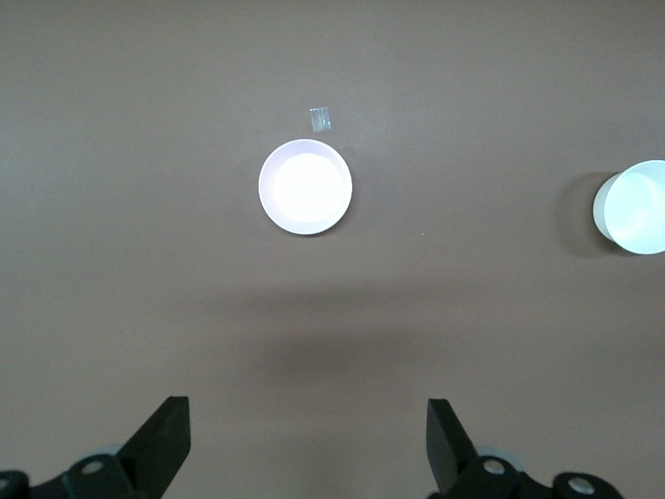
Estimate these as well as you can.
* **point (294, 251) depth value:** 22in.
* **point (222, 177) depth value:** 22in.
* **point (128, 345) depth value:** 23in.
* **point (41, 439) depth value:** 24in.
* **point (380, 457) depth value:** 24in.
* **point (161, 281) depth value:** 23in.
